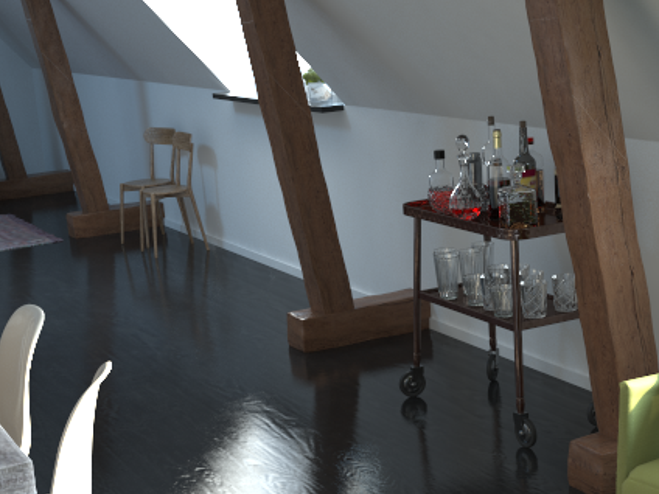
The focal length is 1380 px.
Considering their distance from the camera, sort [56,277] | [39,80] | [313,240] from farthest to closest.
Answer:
1. [39,80]
2. [56,277]
3. [313,240]

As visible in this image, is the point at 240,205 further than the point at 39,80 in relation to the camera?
No

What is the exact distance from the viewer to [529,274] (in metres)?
4.77

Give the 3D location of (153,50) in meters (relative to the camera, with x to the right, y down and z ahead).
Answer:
(-1.05, -1.16, 8.35)

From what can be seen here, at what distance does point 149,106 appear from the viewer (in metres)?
9.22

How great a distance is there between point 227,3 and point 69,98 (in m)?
1.64

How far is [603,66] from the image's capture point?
3791 mm

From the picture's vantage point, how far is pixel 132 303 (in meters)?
7.07

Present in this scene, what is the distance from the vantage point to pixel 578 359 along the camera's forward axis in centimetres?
512

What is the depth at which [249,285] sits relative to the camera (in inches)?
287

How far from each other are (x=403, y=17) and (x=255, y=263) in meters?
2.90

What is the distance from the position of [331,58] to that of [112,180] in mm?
4452

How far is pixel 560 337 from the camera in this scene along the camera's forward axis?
5208mm

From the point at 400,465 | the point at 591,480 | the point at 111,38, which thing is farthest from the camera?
the point at 111,38

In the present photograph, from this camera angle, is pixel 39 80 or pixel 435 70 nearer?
pixel 435 70

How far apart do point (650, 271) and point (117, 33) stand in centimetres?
484

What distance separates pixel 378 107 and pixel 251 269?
1.73 m

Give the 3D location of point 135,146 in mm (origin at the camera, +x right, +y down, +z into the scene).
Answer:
(-1335, -685, 9634)

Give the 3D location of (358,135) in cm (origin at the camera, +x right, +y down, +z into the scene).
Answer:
(14, -52, 650)

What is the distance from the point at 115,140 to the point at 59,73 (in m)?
1.22

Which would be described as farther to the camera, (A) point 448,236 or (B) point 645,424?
(A) point 448,236

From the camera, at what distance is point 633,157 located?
4653 mm

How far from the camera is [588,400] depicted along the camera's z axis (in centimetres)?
496
